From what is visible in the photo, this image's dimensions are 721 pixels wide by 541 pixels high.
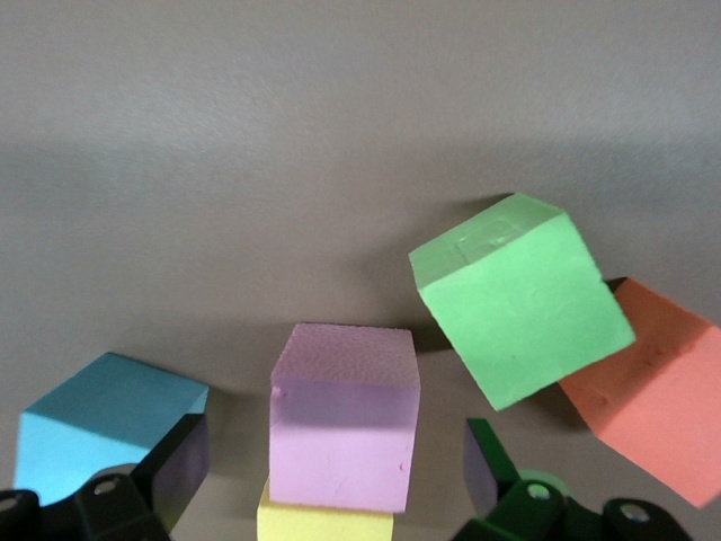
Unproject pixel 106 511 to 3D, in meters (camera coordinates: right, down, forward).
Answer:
(-0.057, 0.052, 0.095)

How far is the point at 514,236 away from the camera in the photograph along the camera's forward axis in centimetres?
15.8

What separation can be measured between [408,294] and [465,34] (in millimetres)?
122

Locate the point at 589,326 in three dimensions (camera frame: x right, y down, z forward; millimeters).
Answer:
(84, 19, 162)

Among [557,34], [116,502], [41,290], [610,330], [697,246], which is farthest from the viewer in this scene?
[41,290]

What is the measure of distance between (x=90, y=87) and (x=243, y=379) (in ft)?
0.53

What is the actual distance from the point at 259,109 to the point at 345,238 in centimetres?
7.2

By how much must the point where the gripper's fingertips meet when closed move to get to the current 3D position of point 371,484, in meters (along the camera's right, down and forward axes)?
(0.013, 0.026, 0.019)

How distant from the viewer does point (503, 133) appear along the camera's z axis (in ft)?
0.66

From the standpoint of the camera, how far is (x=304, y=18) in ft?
0.62

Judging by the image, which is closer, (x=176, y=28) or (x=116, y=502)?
(x=116, y=502)

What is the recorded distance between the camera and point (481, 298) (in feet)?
0.53

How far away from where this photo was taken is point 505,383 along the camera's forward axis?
0.557 feet

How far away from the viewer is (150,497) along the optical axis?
0.370 ft

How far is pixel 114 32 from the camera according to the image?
195mm

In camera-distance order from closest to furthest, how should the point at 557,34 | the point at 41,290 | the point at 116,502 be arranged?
the point at 116,502, the point at 557,34, the point at 41,290

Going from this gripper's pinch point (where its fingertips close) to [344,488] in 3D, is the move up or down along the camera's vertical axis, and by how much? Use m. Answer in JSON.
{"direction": "down", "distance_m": 0.028}

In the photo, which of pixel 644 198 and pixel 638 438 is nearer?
pixel 638 438

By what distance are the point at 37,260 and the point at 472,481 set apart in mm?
236

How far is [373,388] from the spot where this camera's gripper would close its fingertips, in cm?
2.4

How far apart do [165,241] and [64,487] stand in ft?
0.40

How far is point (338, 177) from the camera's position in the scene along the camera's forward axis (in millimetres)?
209

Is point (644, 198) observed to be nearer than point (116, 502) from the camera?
No

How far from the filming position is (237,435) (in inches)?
9.88

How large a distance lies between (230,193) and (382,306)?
9.4cm

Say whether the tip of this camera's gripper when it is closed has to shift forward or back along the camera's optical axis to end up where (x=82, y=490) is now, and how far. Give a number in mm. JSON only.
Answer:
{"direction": "back", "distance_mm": 61}

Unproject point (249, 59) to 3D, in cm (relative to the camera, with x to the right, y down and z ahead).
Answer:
(-5.2, -9.8, 19.6)
